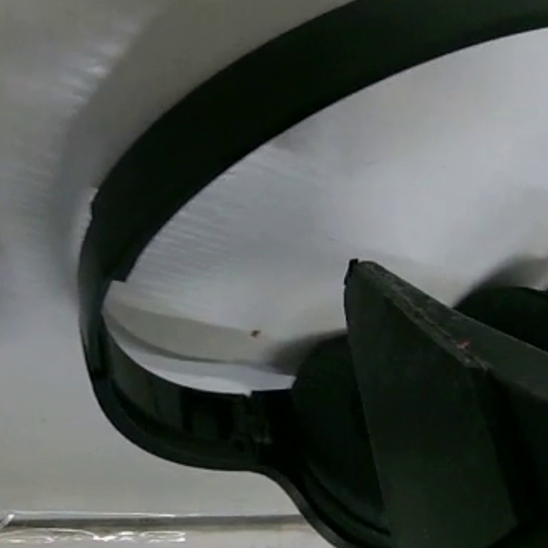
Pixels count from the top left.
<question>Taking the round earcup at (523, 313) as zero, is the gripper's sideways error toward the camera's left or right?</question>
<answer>left</answer>
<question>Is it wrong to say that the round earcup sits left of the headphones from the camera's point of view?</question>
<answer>yes</answer>
